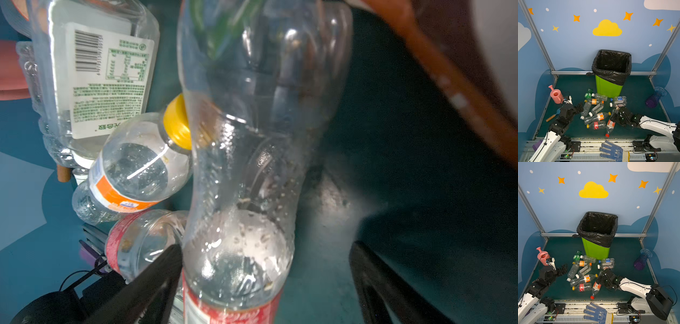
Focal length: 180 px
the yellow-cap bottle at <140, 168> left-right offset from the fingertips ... 81 millimeters to the left
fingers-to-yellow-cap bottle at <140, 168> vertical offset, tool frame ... 20 millimeters up
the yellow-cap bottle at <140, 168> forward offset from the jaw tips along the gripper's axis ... 45 millimeters
